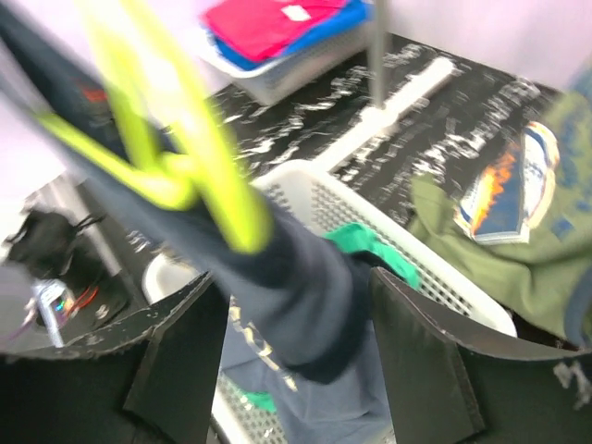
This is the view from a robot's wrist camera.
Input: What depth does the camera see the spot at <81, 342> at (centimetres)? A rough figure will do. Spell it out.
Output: seven centimetres
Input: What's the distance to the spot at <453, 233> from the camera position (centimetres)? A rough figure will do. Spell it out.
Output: forty-three centimetres
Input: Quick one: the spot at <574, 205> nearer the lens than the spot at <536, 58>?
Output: yep
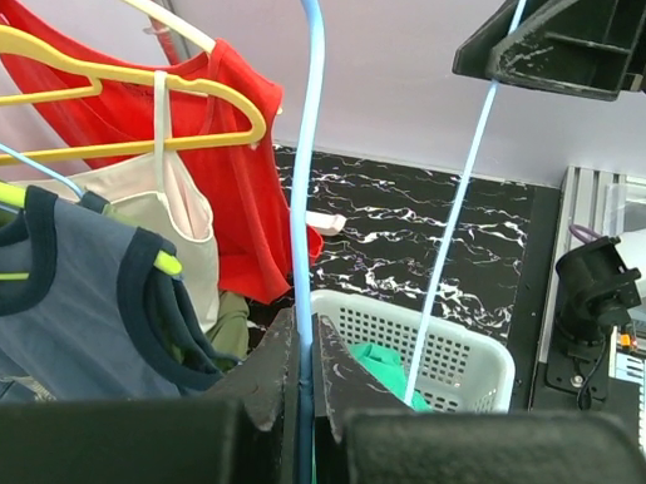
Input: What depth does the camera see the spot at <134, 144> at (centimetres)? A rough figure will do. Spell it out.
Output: forty-six centimetres
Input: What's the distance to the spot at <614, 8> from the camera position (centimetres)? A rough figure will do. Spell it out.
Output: twenty-six centimetres
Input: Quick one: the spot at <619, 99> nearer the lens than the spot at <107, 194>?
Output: nope
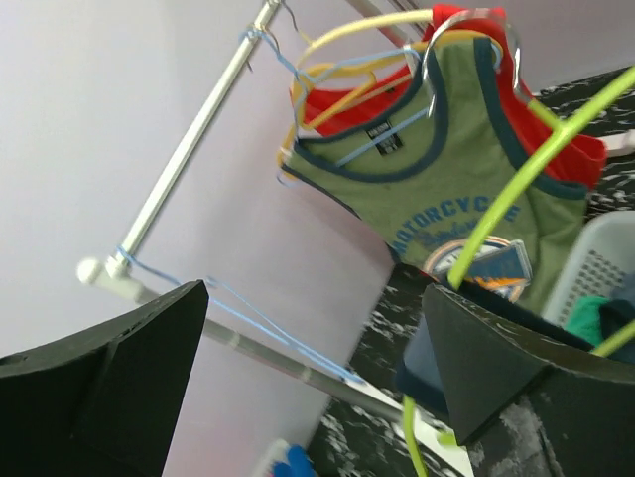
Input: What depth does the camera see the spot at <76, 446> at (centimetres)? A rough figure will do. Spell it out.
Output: seven centimetres
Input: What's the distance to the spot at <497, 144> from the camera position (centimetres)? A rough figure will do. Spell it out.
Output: forty-seven centimetres
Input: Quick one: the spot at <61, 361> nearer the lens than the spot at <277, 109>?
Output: yep
